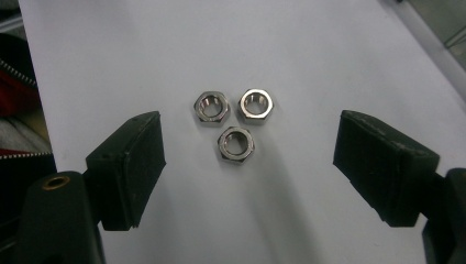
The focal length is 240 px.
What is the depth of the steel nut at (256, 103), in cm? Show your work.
True size ~ 2.2 cm
Endpoints: (256, 89), (256, 123)
Size in the image = 123 - 89 = 34 px
Distance = focal length * true size / size in the image = 240 * 2.2 / 34 = 15.5 cm
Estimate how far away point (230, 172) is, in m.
0.15
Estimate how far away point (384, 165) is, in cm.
7.5
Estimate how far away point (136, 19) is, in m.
0.18
